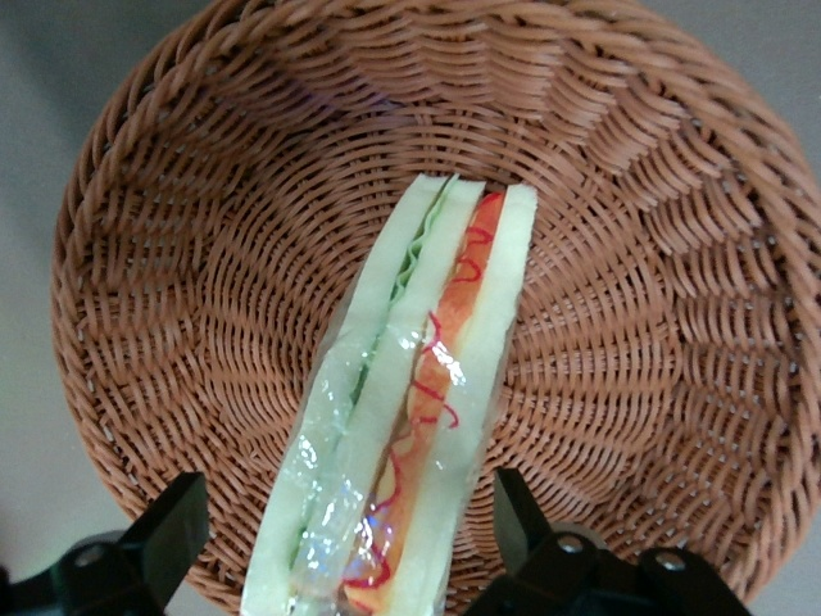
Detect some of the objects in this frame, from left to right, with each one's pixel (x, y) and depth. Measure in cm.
1. wrapped sandwich: [372, 488]; 13.1 cm
2. brown wicker basket: [662, 384]; 20.4 cm

